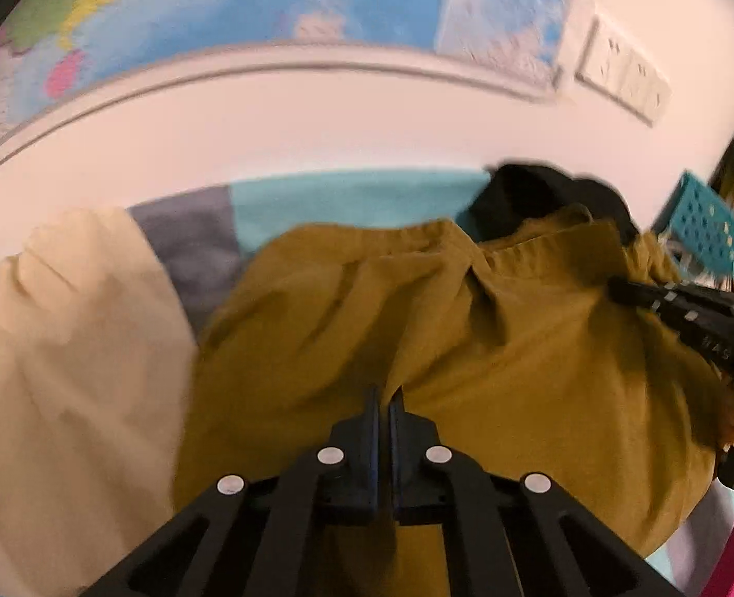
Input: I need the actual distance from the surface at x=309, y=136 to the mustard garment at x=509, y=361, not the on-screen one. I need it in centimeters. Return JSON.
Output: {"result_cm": 21.7}
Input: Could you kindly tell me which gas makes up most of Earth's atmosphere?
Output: Nitrogen makes up most of Earth's atmosphere.
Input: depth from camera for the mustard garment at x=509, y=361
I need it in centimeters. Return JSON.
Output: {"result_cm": 14.9}
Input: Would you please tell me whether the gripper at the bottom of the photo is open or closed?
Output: Closed, or very nearly so.
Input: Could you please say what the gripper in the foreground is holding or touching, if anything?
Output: The mustard-brown fabric, it appears.
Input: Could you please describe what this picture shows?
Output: A mustard-brown piece of fabric is in front of a robot's black gripper, with beige cloth to the left, a pale wall with a colourful map behind, and part of another black device at the right.
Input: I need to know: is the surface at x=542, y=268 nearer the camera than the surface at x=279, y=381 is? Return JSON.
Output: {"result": false}
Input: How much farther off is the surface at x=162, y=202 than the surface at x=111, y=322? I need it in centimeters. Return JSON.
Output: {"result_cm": 8.6}
